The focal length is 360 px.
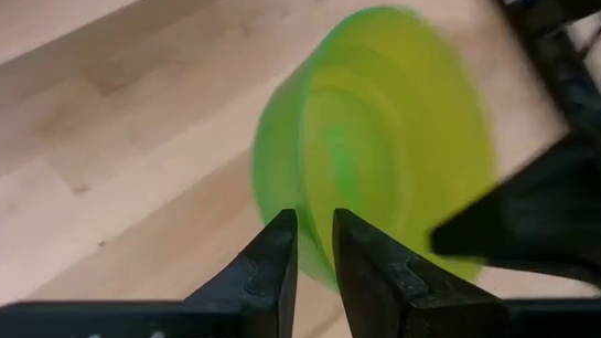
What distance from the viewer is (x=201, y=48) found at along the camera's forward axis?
13.66 inches

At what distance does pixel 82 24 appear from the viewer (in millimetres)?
180

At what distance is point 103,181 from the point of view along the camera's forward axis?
1.008 feet

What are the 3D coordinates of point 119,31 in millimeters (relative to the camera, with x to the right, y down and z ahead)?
(-169, -128, 322)

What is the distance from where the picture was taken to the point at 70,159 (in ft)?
0.98

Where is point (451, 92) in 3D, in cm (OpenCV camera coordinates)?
(7.2, -3.7, 17.4)

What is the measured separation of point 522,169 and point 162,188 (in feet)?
0.92

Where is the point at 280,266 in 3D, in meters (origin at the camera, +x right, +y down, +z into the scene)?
(-0.004, 0.019, 0.068)

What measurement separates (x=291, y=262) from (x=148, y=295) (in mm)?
287

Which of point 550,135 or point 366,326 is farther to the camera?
point 550,135

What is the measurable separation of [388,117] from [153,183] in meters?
0.23

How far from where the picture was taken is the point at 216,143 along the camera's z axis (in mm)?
344

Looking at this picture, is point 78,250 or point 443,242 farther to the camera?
point 78,250

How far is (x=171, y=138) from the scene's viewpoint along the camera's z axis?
1.084ft

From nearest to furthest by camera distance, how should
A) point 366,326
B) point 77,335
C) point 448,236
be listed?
point 77,335
point 366,326
point 448,236

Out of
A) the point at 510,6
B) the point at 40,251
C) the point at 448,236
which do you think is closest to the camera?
the point at 448,236

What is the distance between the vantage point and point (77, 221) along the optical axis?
29.8 centimetres

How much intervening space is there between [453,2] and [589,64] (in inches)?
8.91

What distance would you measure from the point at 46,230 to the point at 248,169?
18.1cm

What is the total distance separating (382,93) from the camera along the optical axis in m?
0.18

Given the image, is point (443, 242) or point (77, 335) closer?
point (77, 335)

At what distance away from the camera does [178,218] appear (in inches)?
12.86

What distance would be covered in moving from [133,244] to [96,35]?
19.3cm
